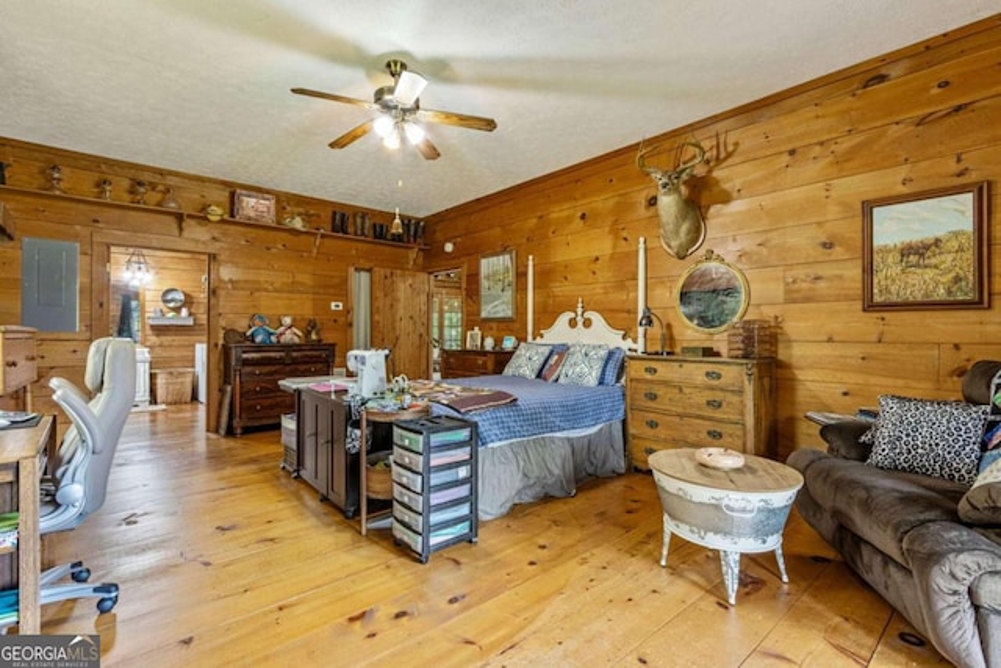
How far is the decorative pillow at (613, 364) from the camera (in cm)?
385.5
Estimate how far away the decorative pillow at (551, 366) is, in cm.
418.8
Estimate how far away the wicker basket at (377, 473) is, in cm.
263.7
